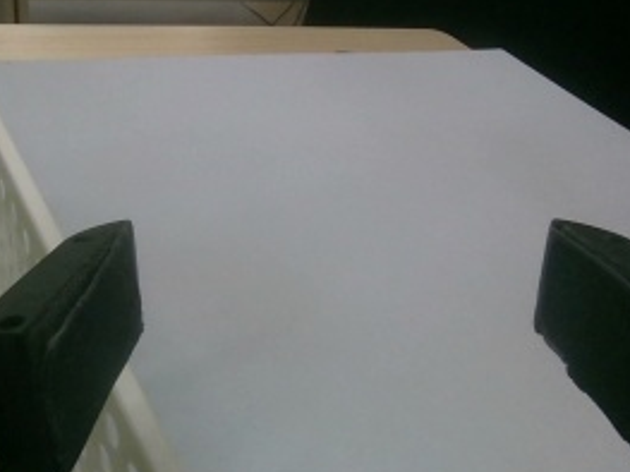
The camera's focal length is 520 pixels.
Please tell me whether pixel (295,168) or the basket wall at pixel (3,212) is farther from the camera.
pixel (295,168)
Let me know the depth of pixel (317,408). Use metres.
~0.23 metres
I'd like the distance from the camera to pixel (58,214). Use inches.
~10 inches
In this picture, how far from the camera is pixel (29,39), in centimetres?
~40 centimetres
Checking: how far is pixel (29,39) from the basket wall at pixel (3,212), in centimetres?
~29 centimetres
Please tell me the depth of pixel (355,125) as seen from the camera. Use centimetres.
~42 centimetres
